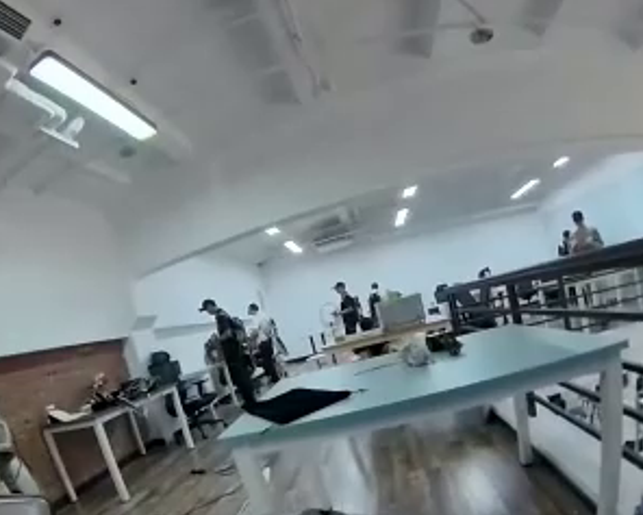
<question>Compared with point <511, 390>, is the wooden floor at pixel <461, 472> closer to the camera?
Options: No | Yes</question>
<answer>No</answer>
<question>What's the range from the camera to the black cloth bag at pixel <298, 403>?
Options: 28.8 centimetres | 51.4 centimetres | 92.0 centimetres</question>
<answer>92.0 centimetres</answer>
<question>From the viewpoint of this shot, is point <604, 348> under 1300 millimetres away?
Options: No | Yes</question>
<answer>Yes</answer>
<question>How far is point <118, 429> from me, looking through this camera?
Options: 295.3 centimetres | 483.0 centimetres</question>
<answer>295.3 centimetres</answer>
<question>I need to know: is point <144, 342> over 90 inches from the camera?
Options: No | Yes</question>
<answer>Yes</answer>
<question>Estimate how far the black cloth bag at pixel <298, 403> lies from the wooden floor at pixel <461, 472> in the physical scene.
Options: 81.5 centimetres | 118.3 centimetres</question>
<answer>118.3 centimetres</answer>
